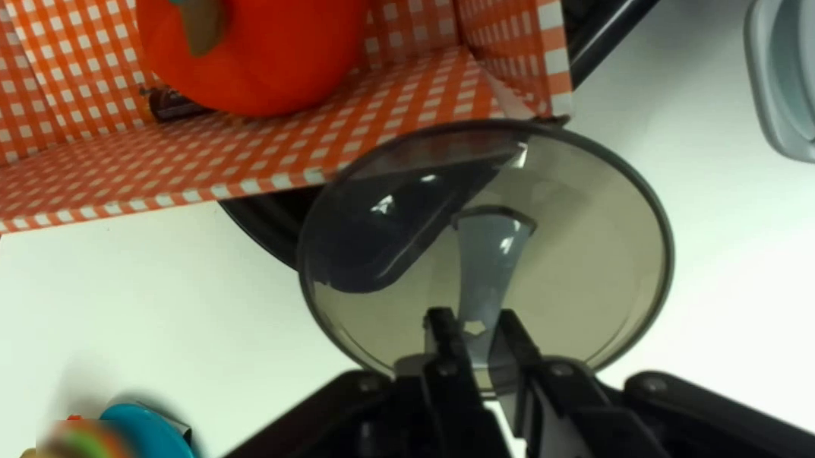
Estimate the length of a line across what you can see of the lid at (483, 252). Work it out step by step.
Physical size ≈ 6.9 cm
Opposite edges: (481, 120), (486, 360)
Size in pixels = sqrt((486 - 481)^2 + (360 - 120)^2) = 240 px
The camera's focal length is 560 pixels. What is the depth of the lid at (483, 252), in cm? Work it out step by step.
Distance from the camera = focal length * physical size / size in pixels = 560 * 6.9 / 240 = 16.1 cm
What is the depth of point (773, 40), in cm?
14.3
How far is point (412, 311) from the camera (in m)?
0.171
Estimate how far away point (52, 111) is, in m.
0.306
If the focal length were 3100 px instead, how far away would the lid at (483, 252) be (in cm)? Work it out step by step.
Distance from the camera = focal length * physical size / size in pixels = 3100 * 6.9 / 240 = 89.1 cm
